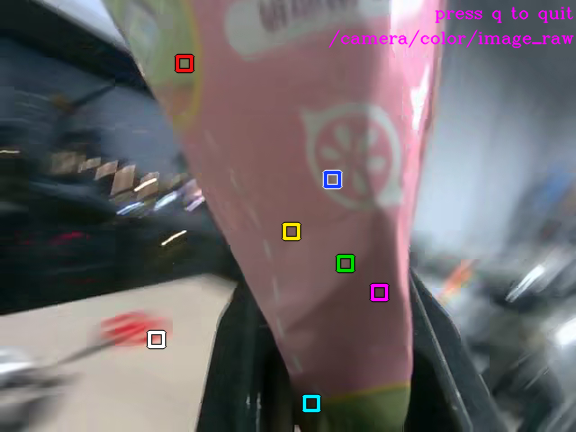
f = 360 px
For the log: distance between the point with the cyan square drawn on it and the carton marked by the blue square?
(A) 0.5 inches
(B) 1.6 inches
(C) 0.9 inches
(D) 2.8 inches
B
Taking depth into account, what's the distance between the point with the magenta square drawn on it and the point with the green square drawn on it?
0.3 inches
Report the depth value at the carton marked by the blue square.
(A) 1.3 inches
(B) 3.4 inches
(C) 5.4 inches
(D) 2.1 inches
D
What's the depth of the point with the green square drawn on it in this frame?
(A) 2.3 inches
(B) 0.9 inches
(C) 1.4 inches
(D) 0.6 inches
A
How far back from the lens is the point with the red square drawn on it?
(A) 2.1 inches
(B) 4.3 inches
A
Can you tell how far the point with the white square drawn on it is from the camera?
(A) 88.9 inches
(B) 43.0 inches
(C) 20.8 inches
C
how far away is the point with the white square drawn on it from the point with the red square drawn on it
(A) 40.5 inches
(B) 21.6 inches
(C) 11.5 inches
B
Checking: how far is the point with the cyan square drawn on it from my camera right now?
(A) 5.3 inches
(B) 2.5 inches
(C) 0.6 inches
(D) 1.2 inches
B
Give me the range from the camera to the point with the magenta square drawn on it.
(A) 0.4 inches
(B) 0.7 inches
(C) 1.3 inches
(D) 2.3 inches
D
